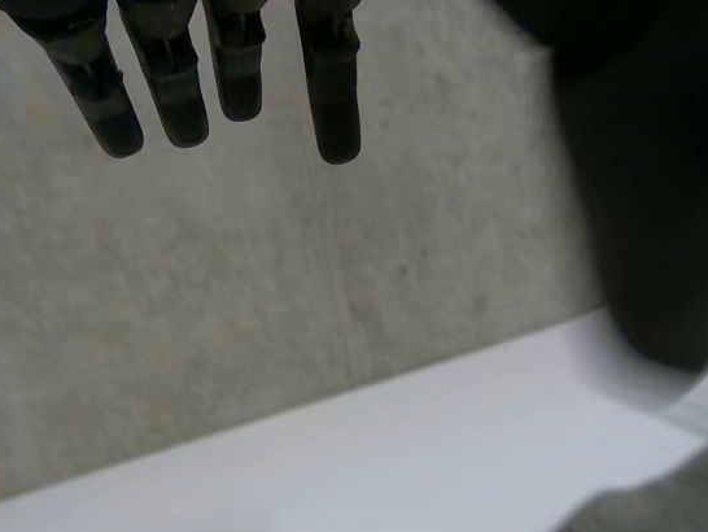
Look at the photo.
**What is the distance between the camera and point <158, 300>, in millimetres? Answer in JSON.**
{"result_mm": 629}

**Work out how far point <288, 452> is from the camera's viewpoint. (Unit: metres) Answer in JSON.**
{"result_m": 0.588}

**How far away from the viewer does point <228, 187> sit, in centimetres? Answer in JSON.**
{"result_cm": 64.3}

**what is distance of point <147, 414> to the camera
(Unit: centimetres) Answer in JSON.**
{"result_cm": 63.7}

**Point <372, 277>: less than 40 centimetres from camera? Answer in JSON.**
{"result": false}

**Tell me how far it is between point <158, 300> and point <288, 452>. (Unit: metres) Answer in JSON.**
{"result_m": 0.247}

